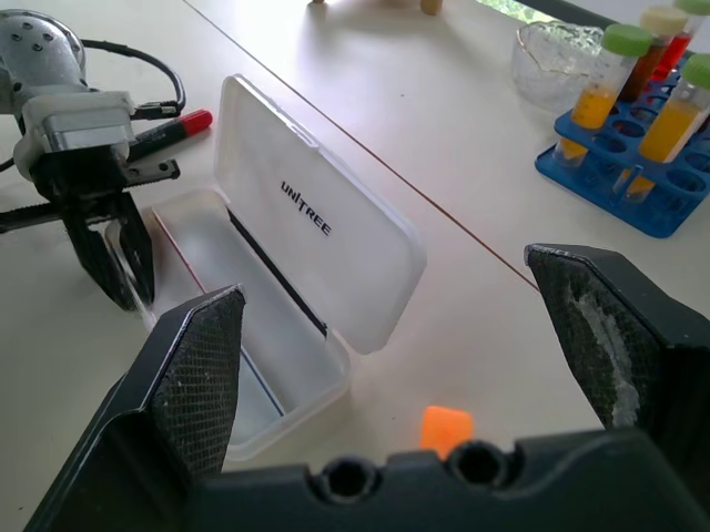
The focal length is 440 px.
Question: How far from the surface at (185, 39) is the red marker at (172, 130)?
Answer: Roughly 18.1 centimeters

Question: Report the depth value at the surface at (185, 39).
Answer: Roughly 50.2 centimeters

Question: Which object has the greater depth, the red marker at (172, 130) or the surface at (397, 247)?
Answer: The red marker at (172, 130)

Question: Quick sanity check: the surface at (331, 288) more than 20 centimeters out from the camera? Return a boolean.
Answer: True

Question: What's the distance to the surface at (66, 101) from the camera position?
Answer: Roughly 22.3 centimeters

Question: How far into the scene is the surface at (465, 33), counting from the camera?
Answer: Roughly 61.9 centimeters

